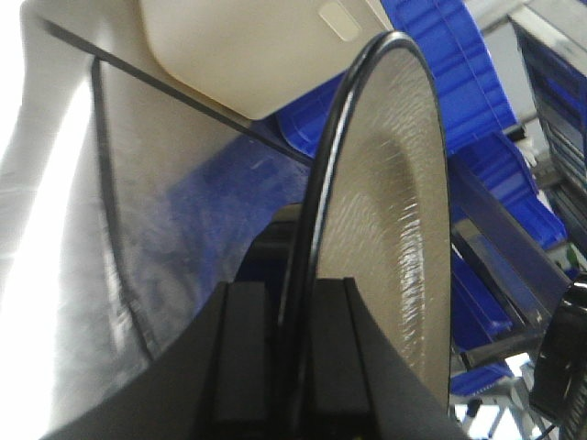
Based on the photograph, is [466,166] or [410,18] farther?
[466,166]

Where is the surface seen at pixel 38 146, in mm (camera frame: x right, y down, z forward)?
(-198, -43, 365)

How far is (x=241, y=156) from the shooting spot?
632 mm

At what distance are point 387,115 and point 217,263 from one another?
32.6cm

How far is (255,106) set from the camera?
2.051ft

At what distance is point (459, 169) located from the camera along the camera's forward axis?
1006 millimetres

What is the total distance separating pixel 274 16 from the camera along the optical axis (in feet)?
1.570

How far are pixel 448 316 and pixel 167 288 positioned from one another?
0.243 metres

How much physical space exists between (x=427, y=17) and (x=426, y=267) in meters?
0.508

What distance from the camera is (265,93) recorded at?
604mm

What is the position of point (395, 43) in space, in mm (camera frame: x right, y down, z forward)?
(37, -52, 150)

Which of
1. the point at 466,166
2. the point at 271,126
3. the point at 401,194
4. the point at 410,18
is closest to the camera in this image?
the point at 401,194

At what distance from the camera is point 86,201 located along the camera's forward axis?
1.236 ft

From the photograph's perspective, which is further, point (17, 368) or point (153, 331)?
point (153, 331)

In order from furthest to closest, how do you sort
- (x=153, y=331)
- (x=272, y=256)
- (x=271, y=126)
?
(x=271, y=126)
(x=153, y=331)
(x=272, y=256)

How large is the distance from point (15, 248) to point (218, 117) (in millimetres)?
360

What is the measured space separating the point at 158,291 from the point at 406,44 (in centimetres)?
30.7

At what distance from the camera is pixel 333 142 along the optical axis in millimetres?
113

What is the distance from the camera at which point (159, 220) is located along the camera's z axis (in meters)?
0.434

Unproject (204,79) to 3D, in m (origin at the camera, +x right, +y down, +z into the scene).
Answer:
(-0.098, -0.147, 0.551)

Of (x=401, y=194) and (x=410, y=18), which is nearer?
(x=401, y=194)

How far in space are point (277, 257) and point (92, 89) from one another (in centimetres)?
38.0

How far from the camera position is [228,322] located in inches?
3.67
